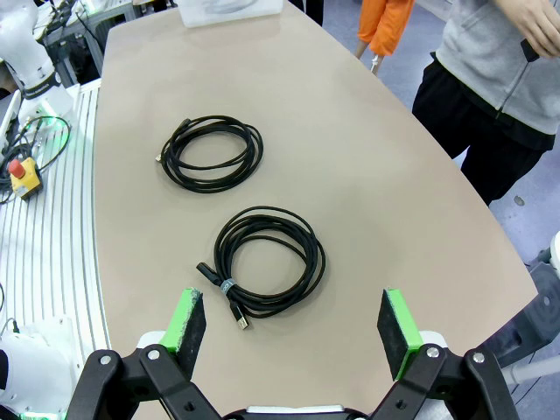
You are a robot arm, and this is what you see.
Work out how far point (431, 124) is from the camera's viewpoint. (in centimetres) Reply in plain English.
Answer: I'd estimate 78.5 cm.
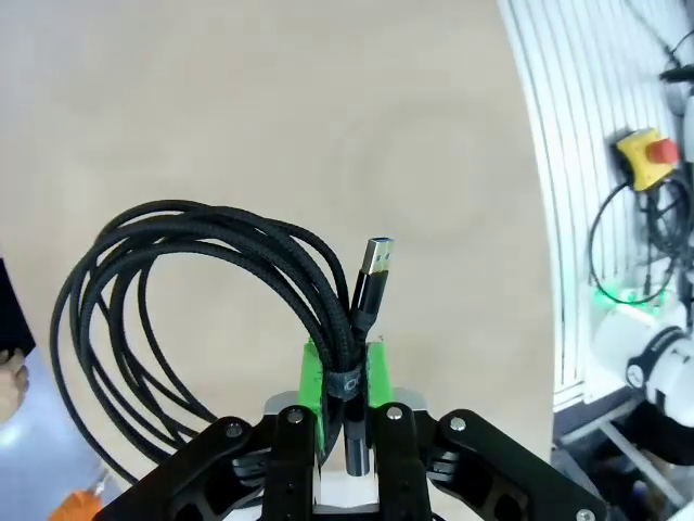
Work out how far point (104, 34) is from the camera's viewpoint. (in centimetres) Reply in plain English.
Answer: I'd estimate 28.5 cm.
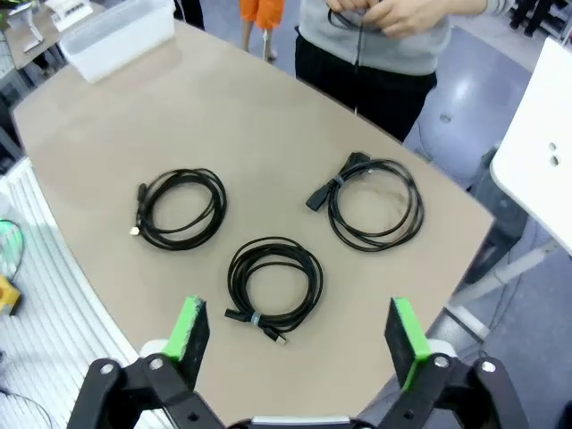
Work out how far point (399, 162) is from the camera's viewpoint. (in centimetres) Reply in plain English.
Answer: I'd estimate 58.1 cm.
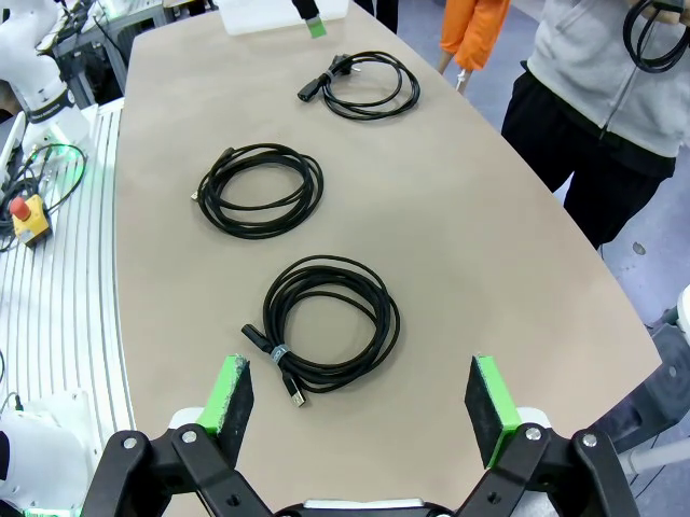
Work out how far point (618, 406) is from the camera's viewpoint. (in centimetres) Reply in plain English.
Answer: I'd estimate 110.5 cm.
